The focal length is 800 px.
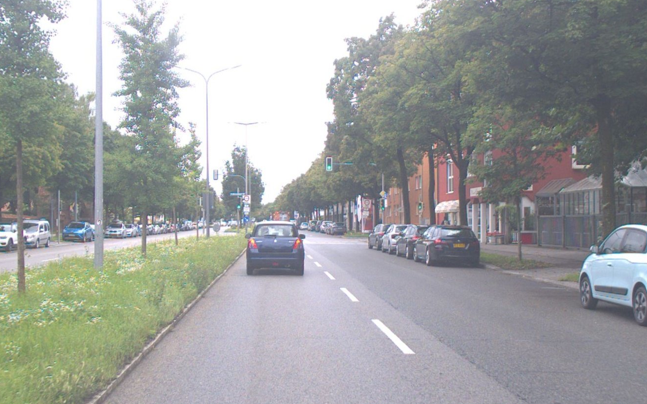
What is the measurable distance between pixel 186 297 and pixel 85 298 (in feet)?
9.82

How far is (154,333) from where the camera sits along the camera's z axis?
9559 mm

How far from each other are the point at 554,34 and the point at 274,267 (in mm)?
9111

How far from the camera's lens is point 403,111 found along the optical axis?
38.2 m

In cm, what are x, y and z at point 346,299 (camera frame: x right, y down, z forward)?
(46, 187, 1600)

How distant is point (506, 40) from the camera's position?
19.9m

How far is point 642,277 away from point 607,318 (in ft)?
3.86

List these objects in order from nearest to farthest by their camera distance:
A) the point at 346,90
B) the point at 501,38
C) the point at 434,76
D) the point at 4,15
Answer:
1. the point at 4,15
2. the point at 501,38
3. the point at 434,76
4. the point at 346,90

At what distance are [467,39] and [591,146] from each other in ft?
31.0

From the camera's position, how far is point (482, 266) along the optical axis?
29.4 m

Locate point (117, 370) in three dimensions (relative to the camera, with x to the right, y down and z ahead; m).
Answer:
(-1.90, 1.47, 7.20)

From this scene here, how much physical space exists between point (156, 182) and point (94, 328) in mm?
15289

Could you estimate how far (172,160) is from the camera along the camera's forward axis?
74.6ft

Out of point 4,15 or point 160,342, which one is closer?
point 160,342

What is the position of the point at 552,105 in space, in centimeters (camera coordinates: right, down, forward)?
(624, -252, 2206)

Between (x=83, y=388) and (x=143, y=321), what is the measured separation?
3.03 metres

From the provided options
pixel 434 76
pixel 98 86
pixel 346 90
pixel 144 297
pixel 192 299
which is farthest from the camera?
pixel 346 90

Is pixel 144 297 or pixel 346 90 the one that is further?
pixel 346 90

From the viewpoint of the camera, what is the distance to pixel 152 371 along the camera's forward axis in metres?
8.08

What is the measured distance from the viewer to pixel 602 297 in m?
14.6

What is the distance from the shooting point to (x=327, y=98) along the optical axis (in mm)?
49567

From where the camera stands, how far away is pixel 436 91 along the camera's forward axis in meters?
33.6

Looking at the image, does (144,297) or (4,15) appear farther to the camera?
(4,15)
